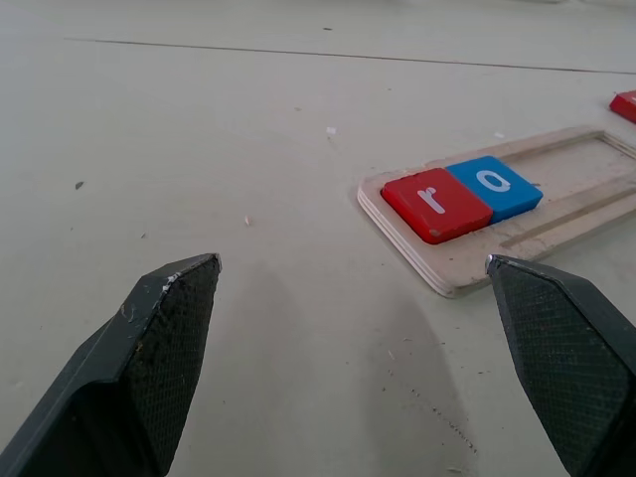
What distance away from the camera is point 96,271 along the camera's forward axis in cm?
12.1

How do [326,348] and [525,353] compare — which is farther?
[326,348]

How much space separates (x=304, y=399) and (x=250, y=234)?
2.47 inches

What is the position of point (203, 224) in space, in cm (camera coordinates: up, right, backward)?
(0.6, -4.1, -14.2)

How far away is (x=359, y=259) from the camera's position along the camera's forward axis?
141 mm

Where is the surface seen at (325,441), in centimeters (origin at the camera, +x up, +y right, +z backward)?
(-4.9, 0.2, -9.6)

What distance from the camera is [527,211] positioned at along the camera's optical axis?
0.163m

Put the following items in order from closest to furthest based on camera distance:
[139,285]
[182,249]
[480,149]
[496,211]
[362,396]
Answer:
[139,285], [362,396], [182,249], [496,211], [480,149]

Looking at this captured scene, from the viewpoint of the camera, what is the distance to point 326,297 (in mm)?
127

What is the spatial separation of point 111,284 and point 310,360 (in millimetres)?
64

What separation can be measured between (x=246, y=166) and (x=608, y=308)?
137 mm

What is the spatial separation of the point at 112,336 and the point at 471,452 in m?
0.088

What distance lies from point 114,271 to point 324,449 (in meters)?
0.082

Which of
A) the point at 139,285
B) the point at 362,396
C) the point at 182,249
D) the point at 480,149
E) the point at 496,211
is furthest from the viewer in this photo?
the point at 480,149

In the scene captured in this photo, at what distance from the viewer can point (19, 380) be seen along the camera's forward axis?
0.313 feet

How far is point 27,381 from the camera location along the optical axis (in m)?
0.096

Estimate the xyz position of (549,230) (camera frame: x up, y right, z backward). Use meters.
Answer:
(0.005, 0.094, -0.159)

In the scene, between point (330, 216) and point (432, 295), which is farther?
point (330, 216)

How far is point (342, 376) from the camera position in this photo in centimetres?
10.8

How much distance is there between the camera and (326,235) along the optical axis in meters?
0.147

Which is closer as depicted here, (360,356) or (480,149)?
(360,356)

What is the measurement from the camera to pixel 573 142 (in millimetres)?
217

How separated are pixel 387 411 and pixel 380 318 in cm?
2.9
